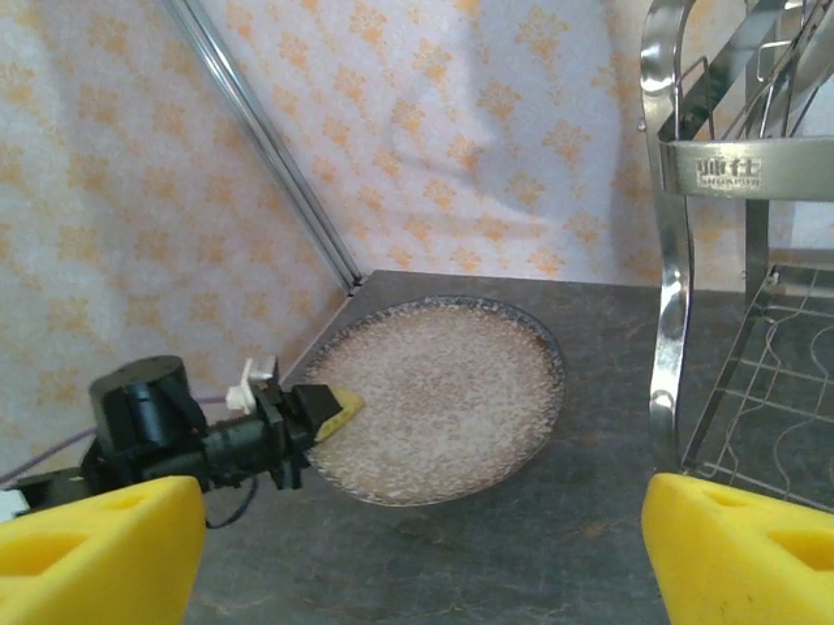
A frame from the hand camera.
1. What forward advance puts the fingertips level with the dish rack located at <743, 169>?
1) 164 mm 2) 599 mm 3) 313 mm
1
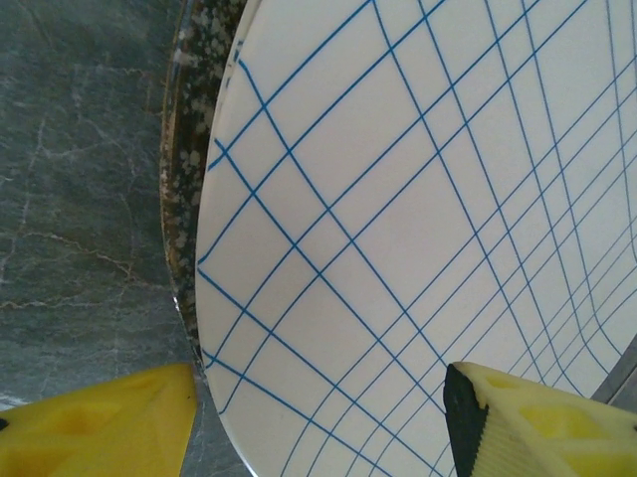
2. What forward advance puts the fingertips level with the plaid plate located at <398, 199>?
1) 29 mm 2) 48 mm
2
